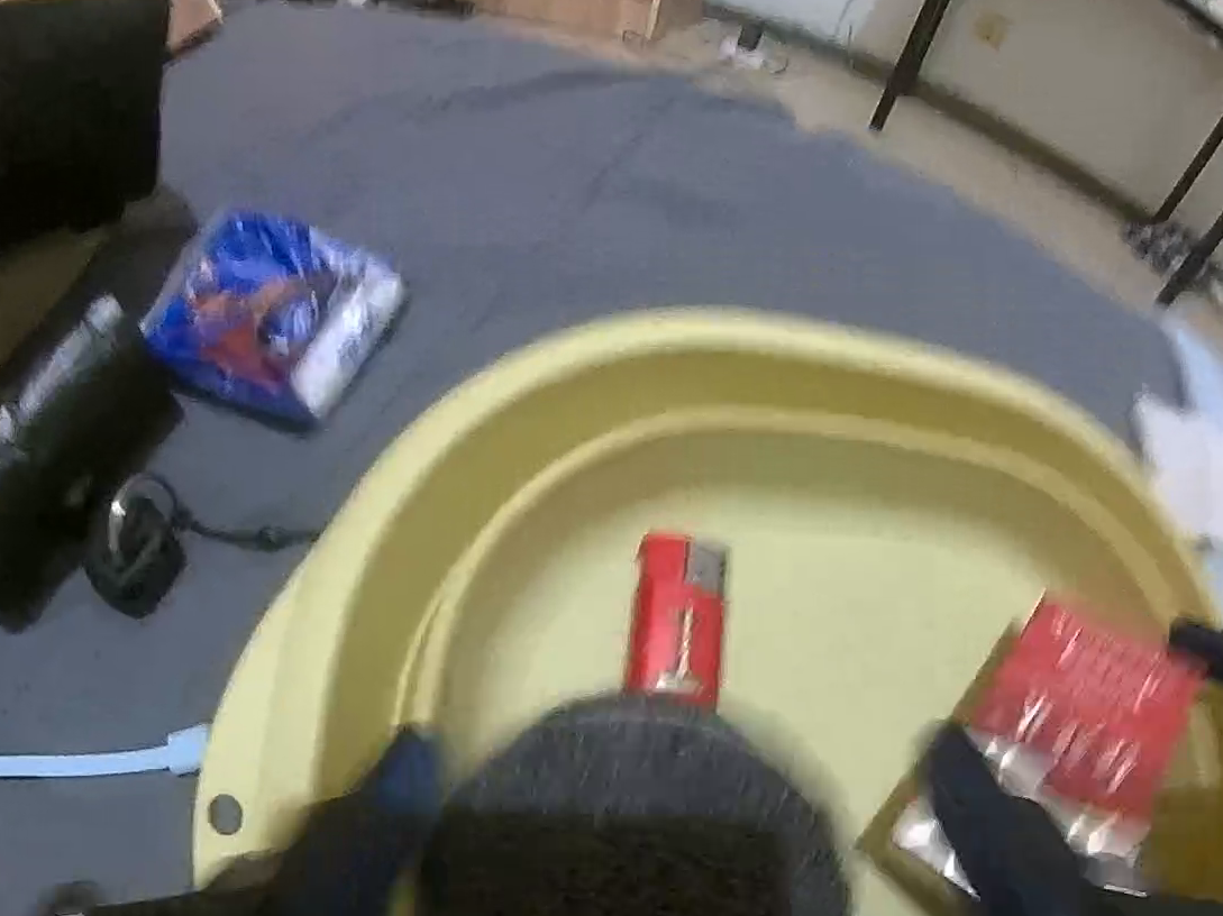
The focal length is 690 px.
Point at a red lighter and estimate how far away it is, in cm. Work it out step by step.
Location: (677, 617)
Opposite edges: (631, 613), (725, 622)
Span in the image = sqrt((725 - 631)^2 + (622 - 613)^2) = 94 px
Physical span ≈ 2.2 cm
Depth = focal length * physical span / span in the image = 690 * 2.2 / 94 = 16.1 cm
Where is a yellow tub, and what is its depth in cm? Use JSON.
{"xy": [1112, 459], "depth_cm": 18.2}
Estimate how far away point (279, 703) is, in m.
0.110
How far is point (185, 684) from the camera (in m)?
0.138
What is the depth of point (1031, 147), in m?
1.554
